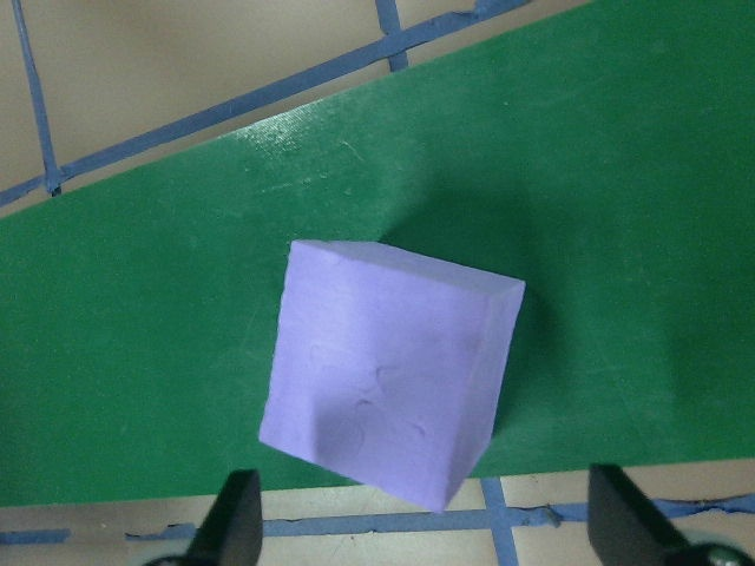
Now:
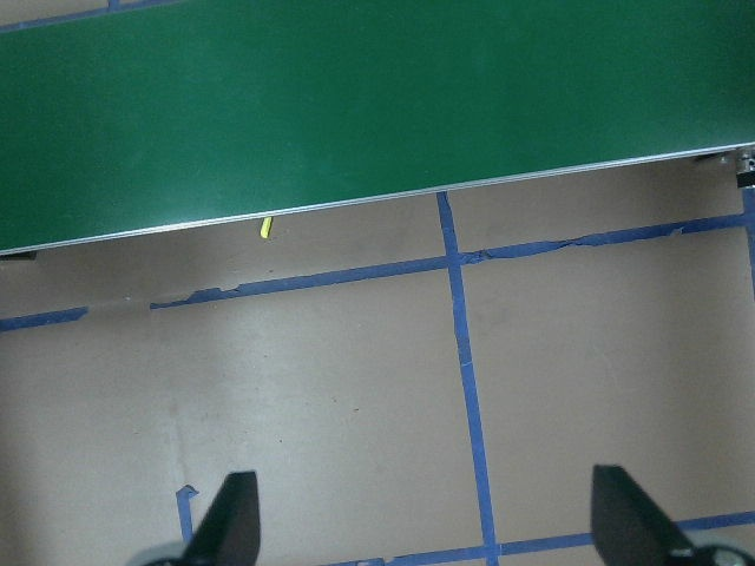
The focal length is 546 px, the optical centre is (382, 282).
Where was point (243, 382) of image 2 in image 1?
out of view
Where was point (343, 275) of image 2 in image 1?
[340, 523]
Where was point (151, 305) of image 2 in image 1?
[126, 536]
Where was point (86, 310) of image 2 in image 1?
[69, 533]
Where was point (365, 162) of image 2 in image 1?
hidden
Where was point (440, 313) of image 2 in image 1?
out of view
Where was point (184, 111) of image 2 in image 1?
[65, 356]
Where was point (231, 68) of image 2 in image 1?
[109, 296]
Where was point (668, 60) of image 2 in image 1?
out of view
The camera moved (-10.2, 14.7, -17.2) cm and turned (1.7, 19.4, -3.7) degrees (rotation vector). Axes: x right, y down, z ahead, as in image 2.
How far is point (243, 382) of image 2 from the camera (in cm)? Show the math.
Same point in image 1: out of view, so can't triangulate
Depth by eye ≈ 45.5 cm
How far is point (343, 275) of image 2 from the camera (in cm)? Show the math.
Same point in image 1: (340, 523)
Lens distortion: small
With the camera's turn undone = (340, 523) rotated by (-1.7, -19.4, 3.7) degrees = (120, 557)
Shift in y = 557 - 275 = 282 px
Pixels from centre = 557 - 282 = 275 px
Depth = (focal length · move down - pixels from centre · move ahead) / shift = (546 · 14.7 - 275 · (-17.2)) / 282 = (8026.2 - (-4730)) / 282 = 12756.2 / 282 = 45.2 cm
